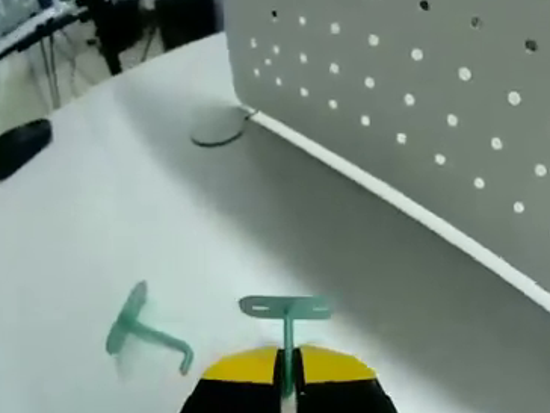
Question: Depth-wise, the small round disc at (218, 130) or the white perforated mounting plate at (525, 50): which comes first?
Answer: the white perforated mounting plate

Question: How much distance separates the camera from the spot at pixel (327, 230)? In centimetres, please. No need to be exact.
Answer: 19 cm

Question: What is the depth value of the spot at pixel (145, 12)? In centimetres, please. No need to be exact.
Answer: 337 cm

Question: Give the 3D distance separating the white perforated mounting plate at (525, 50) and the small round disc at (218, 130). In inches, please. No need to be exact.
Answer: 9 in

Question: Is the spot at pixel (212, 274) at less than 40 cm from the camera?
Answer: yes

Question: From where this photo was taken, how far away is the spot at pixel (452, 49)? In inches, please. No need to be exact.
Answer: 5 in

